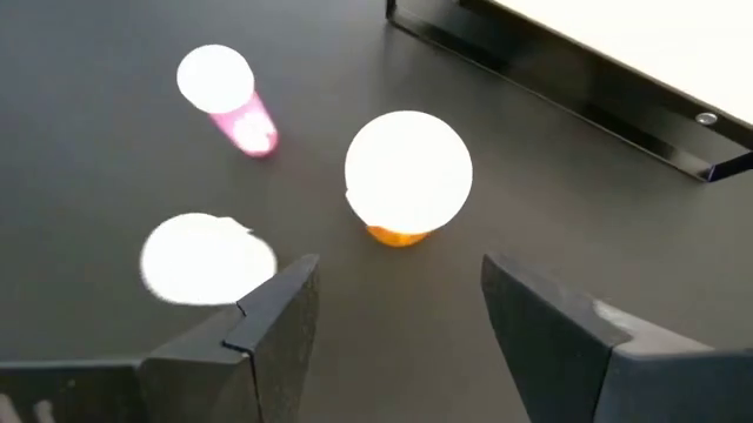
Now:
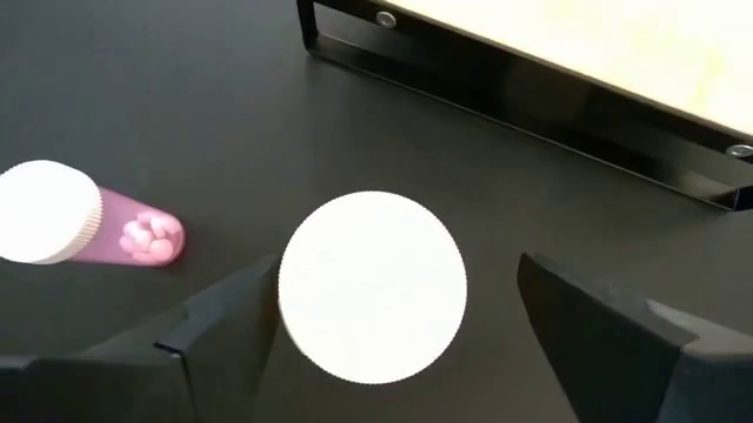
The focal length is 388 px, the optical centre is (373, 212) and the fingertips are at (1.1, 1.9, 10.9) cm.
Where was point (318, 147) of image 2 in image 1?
[384, 91]
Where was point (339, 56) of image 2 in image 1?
[411, 26]
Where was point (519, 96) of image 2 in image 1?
[544, 68]
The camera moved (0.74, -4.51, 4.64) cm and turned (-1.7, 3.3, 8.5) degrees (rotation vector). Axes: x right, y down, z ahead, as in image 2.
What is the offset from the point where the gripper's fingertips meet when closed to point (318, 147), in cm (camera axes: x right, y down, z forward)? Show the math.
Same point in image 1: (384, 91)
Lens distortion: small
Corrected for the turn = (384, 91) rotated by (1.7, -3.3, -8.5) degrees = (343, 79)
Shift in y = 79 - 147 = -68 px
Pixels from centre = 79 - 212 = -133 px
Depth = (focal length * move down - pixels from centre * move ahead) / shift = (388 * (-4.51) - (-133) * 4.64) / (-68) = (-1749.88 - (-617.12)) / (-68) = -1132.76 / (-68) = 16.7 cm
Right of the camera = (x - centre x) * depth / focal length = (318 - 373) * 16.7 / 388 = -2.4 cm
Down from the camera = (y - centre y) * depth / focal length = (147 - 212) * 16.7 / 388 = -2.8 cm
From the fingertips = (right, down, depth) - fingertips = (-2.4, -2.8, 16.7) - (1.1, 1.9, 10.9) = (-3.5, -4.7, 5.8) cm
Between the fingers? no
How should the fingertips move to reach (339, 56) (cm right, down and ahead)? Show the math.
Same point in image 1: (411, 26)
Lens distortion: small
Corrected for the turn = (411, 26) rotated by (1.7, -3.3, -8.5) degrees = (360, 10)
Shift in y = 10 - 56 = -46 px
Pixels from centre = 10 - 212 = -202 px
Depth = (focal length * move down - pixels from centre * move ahead) / shift = (388 * (-4.51) - (-202) * 4.64) / (-46) = (-1749.88 - (-937.28)) / (-46) = -812.6 / (-46) = 17.7 cm
Right of the camera = (x - centre x) * depth / focal length = (339 - 373) * 17.7 / 388 = -1.6 cm
Down from the camera = (y - centre y) * depth / focal length = (56 - 212) * 17.7 / 388 = -7.1 cm
From the fingertips = (right, down, depth) - fingertips = (-1.6, -7.1, 17.7) - (1.1, 1.9, 10.9) = (-2.7, -9.0, 6.8) cm
Between the fingers? no
